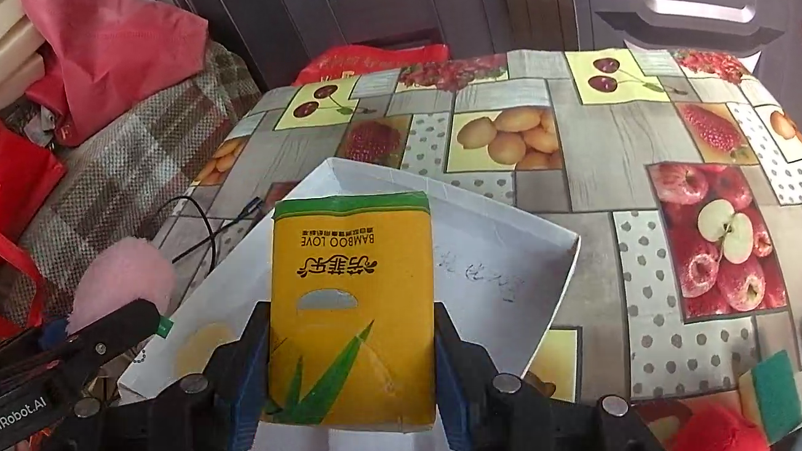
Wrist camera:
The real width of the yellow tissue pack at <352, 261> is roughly 45 mm.
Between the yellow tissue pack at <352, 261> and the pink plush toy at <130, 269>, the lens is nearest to the yellow tissue pack.
